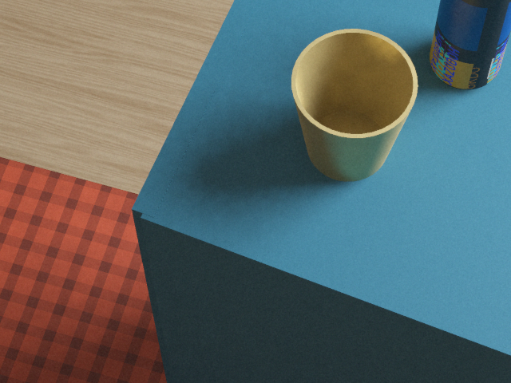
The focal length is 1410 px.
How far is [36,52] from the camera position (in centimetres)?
304.9

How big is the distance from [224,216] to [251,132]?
2.76 inches

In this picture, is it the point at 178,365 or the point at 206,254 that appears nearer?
the point at 206,254

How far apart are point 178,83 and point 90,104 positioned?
191mm

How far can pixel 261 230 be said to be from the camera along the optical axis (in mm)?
998

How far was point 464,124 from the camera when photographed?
1.034 m

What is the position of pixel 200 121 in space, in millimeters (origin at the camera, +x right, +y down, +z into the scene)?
(-41, -51, 1036)

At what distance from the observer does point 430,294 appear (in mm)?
976

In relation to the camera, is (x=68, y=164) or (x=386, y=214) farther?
(x=68, y=164)

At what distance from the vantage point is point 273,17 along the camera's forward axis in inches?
42.34

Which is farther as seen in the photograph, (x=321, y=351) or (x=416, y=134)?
(x=321, y=351)

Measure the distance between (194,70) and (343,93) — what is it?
2026mm

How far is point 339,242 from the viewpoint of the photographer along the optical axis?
3.260 ft

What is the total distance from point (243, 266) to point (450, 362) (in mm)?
164

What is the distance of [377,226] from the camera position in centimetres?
99.9

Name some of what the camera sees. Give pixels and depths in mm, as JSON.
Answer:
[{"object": "cup", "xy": [352, 100], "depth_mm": 1025}]

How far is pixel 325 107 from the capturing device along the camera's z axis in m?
1.024

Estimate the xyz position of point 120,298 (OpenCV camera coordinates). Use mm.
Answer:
(-175, 139, 1824)
